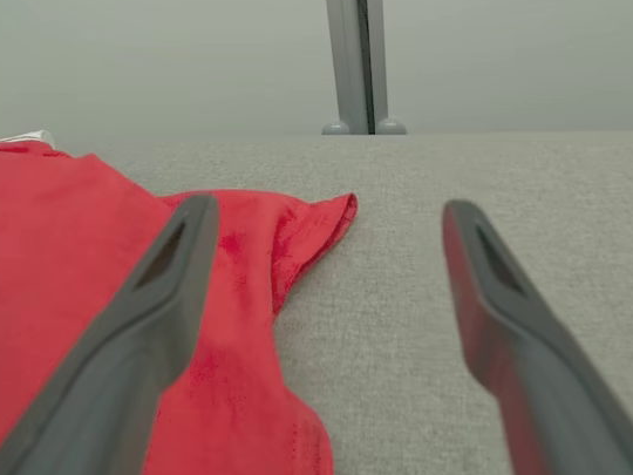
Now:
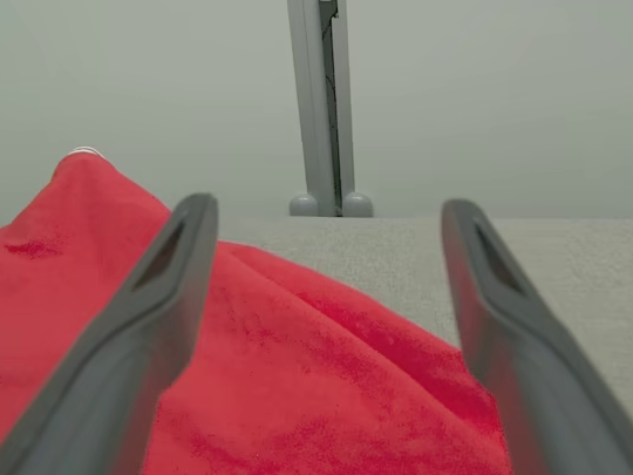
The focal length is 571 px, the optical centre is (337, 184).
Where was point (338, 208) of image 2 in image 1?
[371, 130]
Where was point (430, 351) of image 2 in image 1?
hidden
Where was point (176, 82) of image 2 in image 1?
[203, 9]
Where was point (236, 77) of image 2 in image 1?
[264, 2]
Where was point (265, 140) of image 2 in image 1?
[295, 67]
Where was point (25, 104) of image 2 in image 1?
[52, 38]
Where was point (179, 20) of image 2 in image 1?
out of view
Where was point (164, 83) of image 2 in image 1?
[191, 11]
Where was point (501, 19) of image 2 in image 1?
out of view
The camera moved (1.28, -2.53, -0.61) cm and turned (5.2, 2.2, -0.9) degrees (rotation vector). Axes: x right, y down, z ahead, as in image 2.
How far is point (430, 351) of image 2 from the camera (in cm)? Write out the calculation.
In image 1: hidden, so can't triangulate
Depth ≈ 25.1 cm
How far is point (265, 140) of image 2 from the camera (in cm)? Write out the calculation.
In image 1: (295, 67)
Lens distortion: small
With the camera's turn undone = (295, 67) rotated by (-5.2, -2.2, 0.9) degrees = (275, 119)
Parallax in y = 119 - 140 = -21 px
Pixels from centre = 119 - 184 = -65 px
Depth = (focal length · move down - pixels from centre · move ahead) / parallax = (571 · (-2.53) - (-65) · (-0.61)) / (-21) = (-1444.63 - 39.65) / (-21) = -1484.28 / (-21) = 70.7 cm
